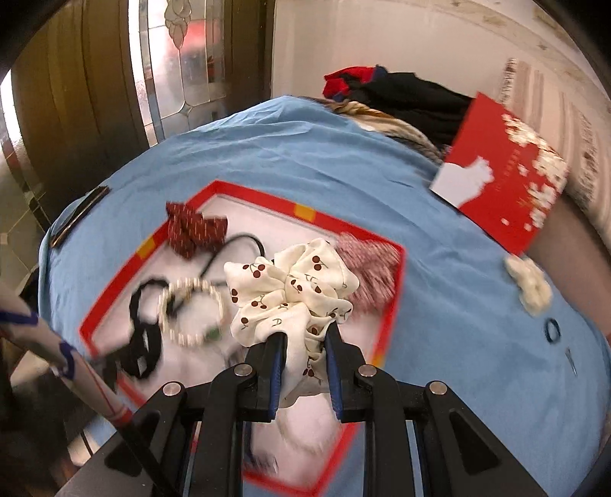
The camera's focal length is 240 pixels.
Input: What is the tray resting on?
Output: It is resting on a surface covered with blue cloth.
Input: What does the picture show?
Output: A black gripper is at a cream scrunchie with a dark red print, above a red-rimmed white tray of hair ties and other accessories.
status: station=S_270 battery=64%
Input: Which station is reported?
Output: The reported station is S_270.
Input: Could you check if the cherry scrunchie at <294, 291> is closer to the camera than 7 inches? Write 1 for yes and 0 for no.
Output: 1
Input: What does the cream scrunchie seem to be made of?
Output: It seems to be made of soft, gathered fabric.
